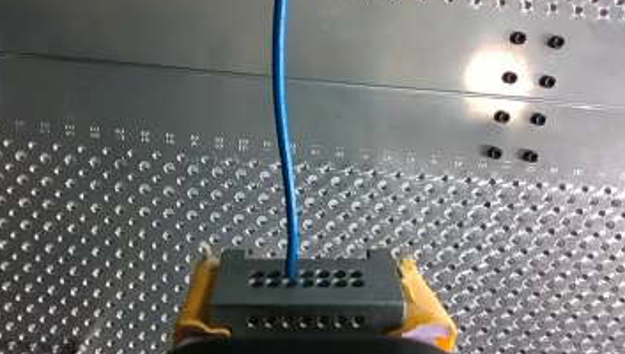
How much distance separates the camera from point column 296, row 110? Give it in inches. Roughly 17.0 in
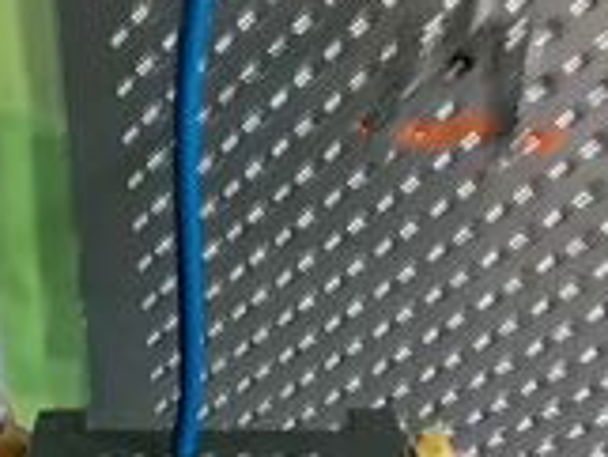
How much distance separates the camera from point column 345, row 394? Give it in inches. Roughly 19.3 in
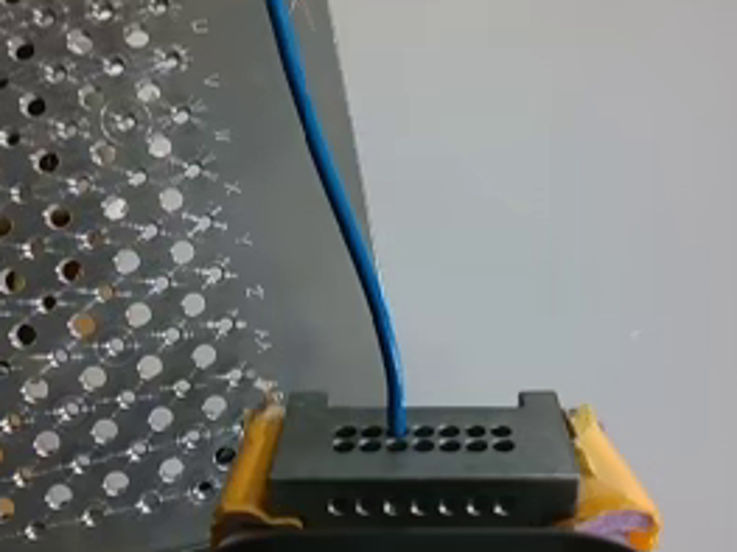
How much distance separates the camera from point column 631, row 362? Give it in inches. Roughly 14.9 in
